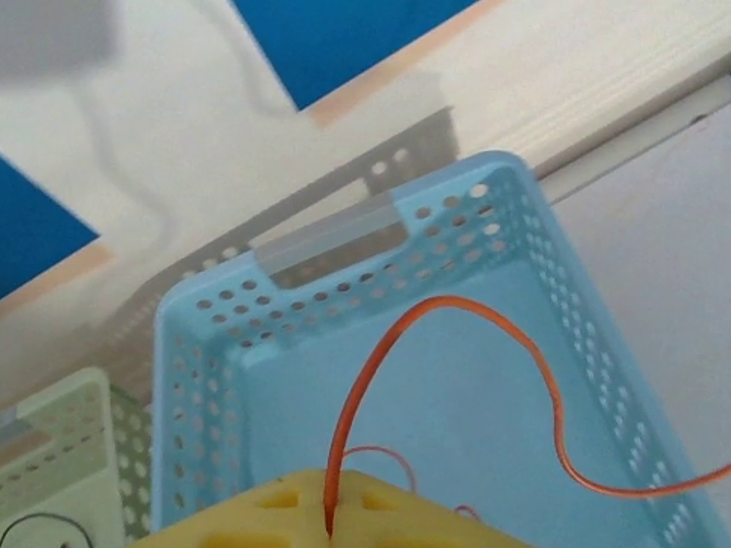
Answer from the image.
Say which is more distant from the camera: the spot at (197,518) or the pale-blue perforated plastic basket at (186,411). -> The pale-blue perforated plastic basket at (186,411)
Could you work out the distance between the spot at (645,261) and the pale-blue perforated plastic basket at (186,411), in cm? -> 25.8 cm
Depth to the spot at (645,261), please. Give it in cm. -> 32.9 cm
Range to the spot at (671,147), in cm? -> 36.1 cm
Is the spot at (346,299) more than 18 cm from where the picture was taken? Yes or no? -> Yes
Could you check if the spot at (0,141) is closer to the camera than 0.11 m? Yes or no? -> No
